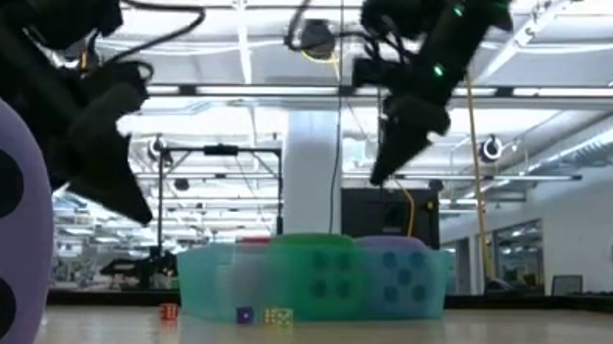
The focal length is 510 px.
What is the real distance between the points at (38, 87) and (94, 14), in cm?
8.1
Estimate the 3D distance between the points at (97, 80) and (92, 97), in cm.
8.3
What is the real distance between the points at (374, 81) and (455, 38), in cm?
8.8
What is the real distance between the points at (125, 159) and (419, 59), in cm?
31.5
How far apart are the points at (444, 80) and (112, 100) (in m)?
0.339
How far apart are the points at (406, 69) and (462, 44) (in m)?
0.058
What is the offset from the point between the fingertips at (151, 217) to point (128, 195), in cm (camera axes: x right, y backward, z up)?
-1.6, 1.9, 1.9
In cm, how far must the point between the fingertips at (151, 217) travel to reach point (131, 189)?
3.3
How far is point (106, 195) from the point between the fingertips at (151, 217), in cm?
4.6
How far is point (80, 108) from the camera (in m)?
0.354
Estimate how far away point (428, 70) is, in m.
0.522
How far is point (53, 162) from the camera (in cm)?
48.2
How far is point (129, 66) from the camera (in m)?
0.450
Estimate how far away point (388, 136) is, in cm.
53.9
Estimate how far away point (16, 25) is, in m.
0.411
